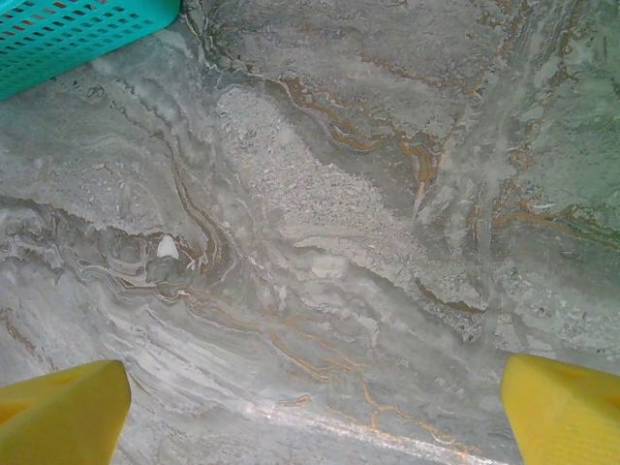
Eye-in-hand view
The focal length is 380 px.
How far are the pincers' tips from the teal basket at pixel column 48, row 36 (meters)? About 0.312 m.
